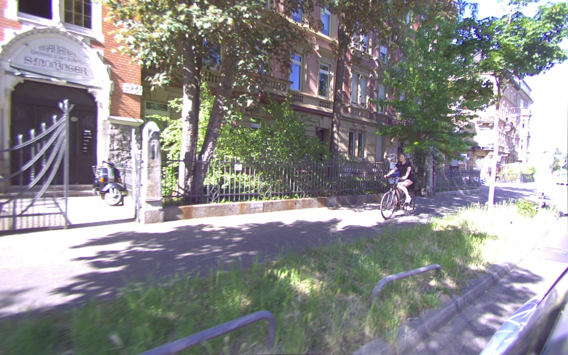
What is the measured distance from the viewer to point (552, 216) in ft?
30.9

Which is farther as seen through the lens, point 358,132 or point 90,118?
point 358,132

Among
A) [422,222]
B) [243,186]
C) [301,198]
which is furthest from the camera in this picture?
[301,198]

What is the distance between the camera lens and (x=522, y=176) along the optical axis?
129 ft

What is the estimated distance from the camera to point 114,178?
7768mm

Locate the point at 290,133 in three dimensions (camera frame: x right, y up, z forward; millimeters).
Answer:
(409, 1544, 11515)

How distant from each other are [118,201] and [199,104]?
125 inches

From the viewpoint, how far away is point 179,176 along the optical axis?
22.1 ft

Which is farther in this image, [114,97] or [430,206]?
[430,206]

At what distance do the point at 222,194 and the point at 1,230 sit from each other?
3.94 metres

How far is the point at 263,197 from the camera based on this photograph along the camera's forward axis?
25.6 ft

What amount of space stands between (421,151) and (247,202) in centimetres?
1121

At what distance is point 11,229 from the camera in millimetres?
4666

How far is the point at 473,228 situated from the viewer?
22.2ft

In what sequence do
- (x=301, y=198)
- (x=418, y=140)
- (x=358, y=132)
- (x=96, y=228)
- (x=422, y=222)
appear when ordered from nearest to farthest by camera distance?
(x=96, y=228), (x=422, y=222), (x=301, y=198), (x=418, y=140), (x=358, y=132)

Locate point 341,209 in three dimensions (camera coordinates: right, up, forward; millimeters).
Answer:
(1798, -1003, 8646)

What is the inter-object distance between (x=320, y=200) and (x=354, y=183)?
6.88 ft

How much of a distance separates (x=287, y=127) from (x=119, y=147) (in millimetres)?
5691

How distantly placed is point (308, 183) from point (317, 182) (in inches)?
19.5

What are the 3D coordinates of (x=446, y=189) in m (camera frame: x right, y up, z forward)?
(8.65, -0.76, 15.24)

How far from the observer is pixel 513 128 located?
46.3 meters

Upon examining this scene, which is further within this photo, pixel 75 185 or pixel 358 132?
pixel 358 132

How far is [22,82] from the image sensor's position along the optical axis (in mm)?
8479
